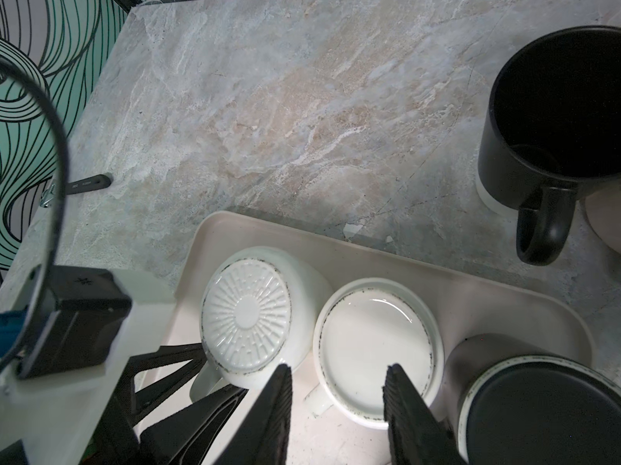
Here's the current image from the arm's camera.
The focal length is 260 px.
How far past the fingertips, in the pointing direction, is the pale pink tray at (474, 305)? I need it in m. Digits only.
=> 0.105
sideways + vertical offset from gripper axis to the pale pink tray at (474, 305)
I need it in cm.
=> right by 11.7, down by 6.4
